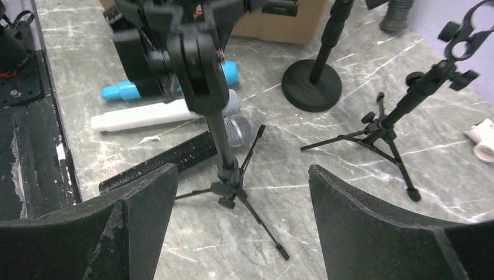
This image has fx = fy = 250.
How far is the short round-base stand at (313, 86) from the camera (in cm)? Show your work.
True size ≈ 10.7 cm
Edges: (283, 76), (340, 95)
Size in pixels = √((340 - 283)² + (95 - 76)²) = 60 px
Depth = focal length × true size / size in pixels = 250 × 10.7 / 60 = 44.6 cm
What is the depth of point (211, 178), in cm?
39.1
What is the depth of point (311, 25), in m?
0.451
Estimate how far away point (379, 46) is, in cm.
52.2
